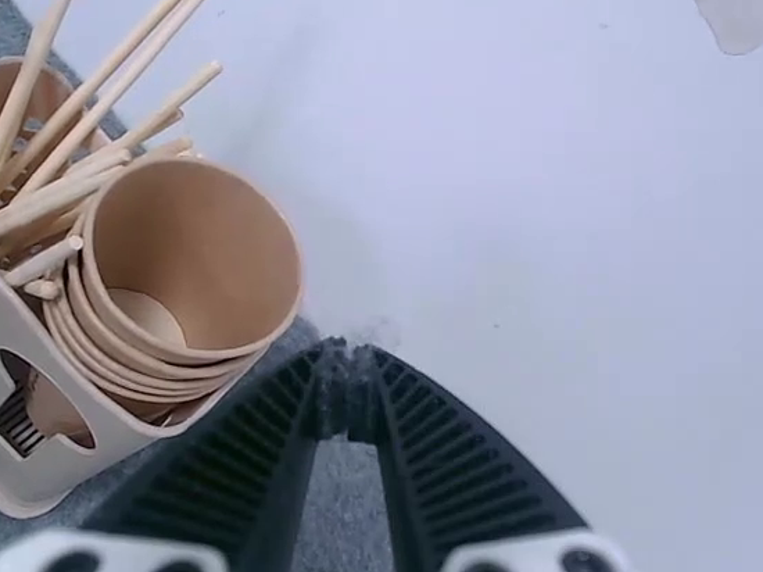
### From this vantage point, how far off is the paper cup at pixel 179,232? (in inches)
10 in

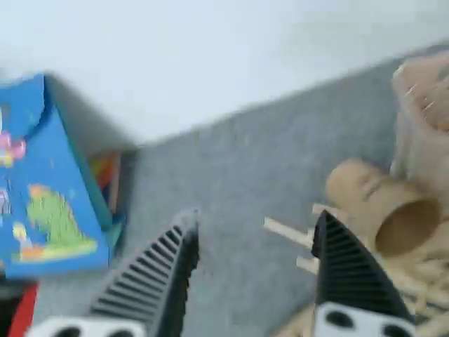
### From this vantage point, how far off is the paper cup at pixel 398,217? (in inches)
13 in

